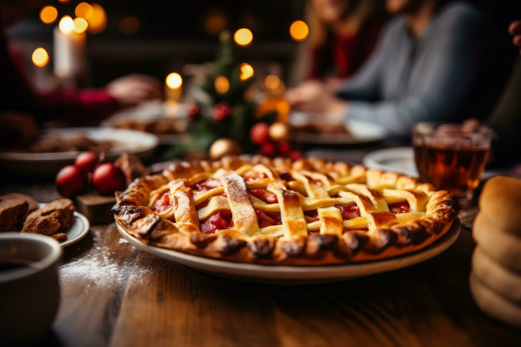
From where the picture was taken, the lit candle located at (69, 48) is about 144 centimetres away.
In this image, the depth of the cookie on plate located at (51, 219) is roughly 47 centimetres.
Depth comparison of the glass of amber tea and the white ceramic plate located at (296, 270): the farther is the glass of amber tea.
